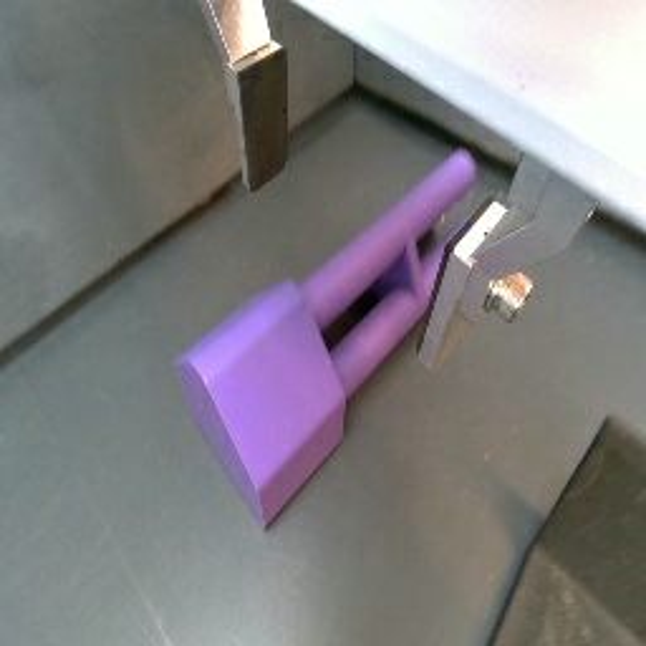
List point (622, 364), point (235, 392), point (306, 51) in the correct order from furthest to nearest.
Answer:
point (306, 51), point (622, 364), point (235, 392)

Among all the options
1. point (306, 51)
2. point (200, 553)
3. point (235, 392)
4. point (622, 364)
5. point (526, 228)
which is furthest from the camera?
point (306, 51)

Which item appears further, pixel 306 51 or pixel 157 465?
pixel 306 51

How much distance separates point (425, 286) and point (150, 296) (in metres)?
0.139

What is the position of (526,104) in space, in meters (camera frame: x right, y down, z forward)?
(0.033, -0.026, 0.061)

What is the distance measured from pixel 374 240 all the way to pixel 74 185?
0.152 m

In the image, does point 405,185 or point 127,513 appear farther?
point 405,185

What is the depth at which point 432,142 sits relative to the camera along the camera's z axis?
0.871ft

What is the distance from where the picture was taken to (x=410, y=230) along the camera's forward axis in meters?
0.169

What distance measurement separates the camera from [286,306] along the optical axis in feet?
0.439

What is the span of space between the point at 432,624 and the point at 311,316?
8.8 centimetres

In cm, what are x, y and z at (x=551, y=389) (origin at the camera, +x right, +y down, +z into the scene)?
(10.3, 2.1, 17.2)

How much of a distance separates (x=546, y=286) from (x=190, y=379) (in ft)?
0.577

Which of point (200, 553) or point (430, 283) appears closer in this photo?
point (200, 553)

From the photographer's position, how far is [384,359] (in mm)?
182

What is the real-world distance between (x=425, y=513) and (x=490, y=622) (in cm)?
3.3

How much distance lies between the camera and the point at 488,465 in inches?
6.15

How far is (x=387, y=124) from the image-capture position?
0.909ft

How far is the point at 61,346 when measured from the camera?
0.192 metres

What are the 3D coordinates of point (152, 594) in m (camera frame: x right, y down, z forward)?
(-0.057, 0.071, 0.138)

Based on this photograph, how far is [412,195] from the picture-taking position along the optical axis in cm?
17.7

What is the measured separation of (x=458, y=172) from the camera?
186mm

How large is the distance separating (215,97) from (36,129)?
0.093 metres
